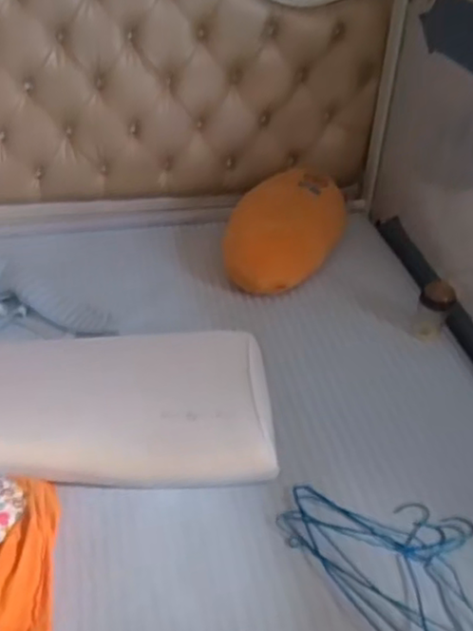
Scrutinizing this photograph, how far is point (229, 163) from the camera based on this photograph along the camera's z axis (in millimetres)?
1917

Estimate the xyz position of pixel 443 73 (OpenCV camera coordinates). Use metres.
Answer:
(0.495, -0.579, 1.692)

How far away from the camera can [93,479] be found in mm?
1162

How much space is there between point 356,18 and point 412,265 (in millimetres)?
645

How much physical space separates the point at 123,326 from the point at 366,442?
61.0 centimetres

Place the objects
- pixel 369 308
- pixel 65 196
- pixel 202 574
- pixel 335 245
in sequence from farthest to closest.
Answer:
pixel 65 196 > pixel 335 245 > pixel 369 308 > pixel 202 574

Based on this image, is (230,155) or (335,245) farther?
(230,155)

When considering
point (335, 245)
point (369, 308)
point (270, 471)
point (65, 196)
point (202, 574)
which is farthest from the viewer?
point (65, 196)

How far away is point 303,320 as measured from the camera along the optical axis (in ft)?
5.038

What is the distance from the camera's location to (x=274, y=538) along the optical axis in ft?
3.569

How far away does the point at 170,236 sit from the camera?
1820 mm

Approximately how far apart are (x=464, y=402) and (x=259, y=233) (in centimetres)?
62.6

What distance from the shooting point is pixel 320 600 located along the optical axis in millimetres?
1004

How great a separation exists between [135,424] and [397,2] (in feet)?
3.950

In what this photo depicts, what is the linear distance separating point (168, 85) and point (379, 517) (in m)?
1.233

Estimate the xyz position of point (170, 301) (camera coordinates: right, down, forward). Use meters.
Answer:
(-0.164, -0.032, 1.618)

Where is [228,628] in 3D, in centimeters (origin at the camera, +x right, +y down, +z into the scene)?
(-1.1, 47.3, 95.2)

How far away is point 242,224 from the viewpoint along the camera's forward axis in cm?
168.8

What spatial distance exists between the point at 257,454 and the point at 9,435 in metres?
0.457

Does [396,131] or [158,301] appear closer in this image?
[158,301]

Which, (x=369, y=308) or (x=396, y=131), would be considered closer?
(x=369, y=308)

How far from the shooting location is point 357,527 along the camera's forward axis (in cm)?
111.0

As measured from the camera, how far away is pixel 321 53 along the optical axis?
5.958 ft
